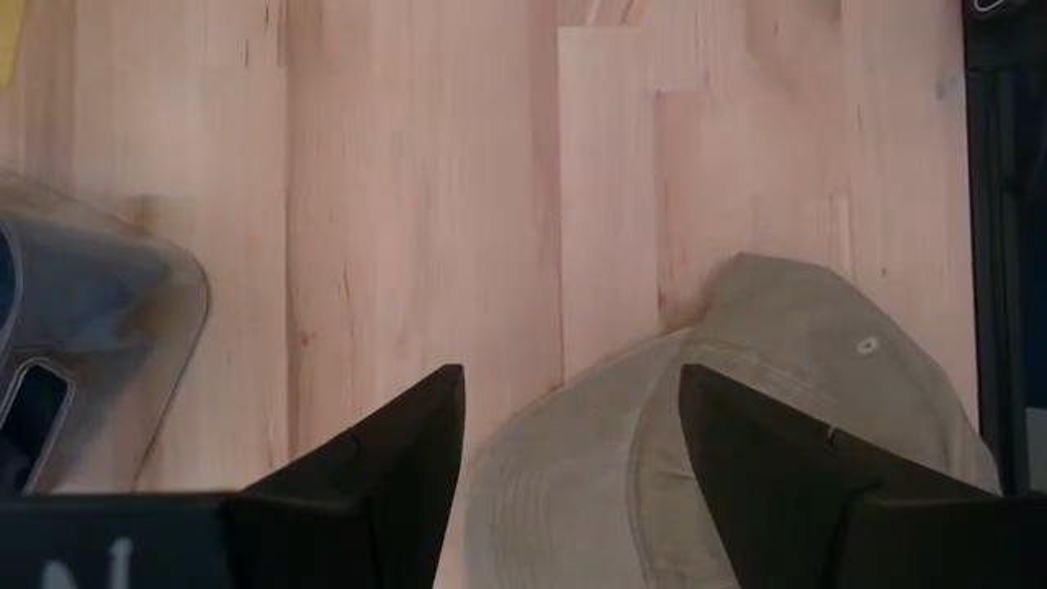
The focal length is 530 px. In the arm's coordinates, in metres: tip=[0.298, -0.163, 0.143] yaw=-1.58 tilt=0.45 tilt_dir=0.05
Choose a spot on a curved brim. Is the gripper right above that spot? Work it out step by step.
Curved brim: at (550, 485)
Where the gripper would land: (559, 370)
Offset right in the image: about -0.005 m
Offset up in the image: about -0.050 m
Image right, in the arm's axes = (cos(yaw), sin(yaw)) = (cos(-1.58), sin(-1.58)) = (-0.009, -1.000)
Image up, in the arm's axes = (-sin(yaw), cos(yaw)) = (1.000, -0.009)
Move = offset right * image right + offset up * image up = -0.005 * (-0.009, -1.000) + (-0.050) * (1.000, -0.009) = (-0.050, 0.005) m
Goal = tip + move = (0.298, -0.163) + (-0.050, 0.005) = (0.248, -0.158) m
Distance to move = sqrt((-0.050)^2 + 0.005^2) = 0.050 m
Lined up (within 0.02 m)? 0.050 >= 0.02, so no
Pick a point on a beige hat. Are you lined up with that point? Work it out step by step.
Beige hat: at (586, 516)
Where the gripper would land: (559, 370)
Offset right in the image: about 0.010 m
Offset up in the image: about -0.060 m
Image right, in the arm's axes = (cos(yaw), sin(yaw)) = (cos(-1.58), sin(-1.58)) = (-0.009, -1.000)
Image up, in the arm's axes = (-sin(yaw), cos(yaw)) = (1.000, -0.009)
Move = offset right * image right + offset up * image up = 0.010 * (-0.009, -1.000) + (-0.060) * (1.000, -0.009) = (-0.060, -0.009) m
Goal = tip + move = (0.298, -0.163) + (-0.060, -0.009) = (0.238, -0.172) m
Distance to move = sqrt((-0.060)^2 + (-0.009)^2) = 0.061 m
Lined up (within 0.02 m)? 0.061 >= 0.02, so no
